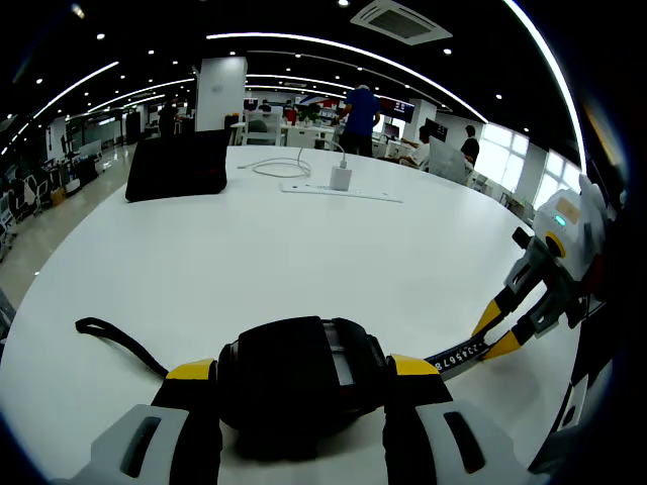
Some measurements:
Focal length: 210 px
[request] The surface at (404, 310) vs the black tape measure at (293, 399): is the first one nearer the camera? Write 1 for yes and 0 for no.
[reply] 0
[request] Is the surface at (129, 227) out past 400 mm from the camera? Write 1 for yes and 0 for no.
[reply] 0
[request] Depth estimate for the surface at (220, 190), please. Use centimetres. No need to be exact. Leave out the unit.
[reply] 39
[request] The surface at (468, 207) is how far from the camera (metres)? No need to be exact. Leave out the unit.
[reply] 0.64
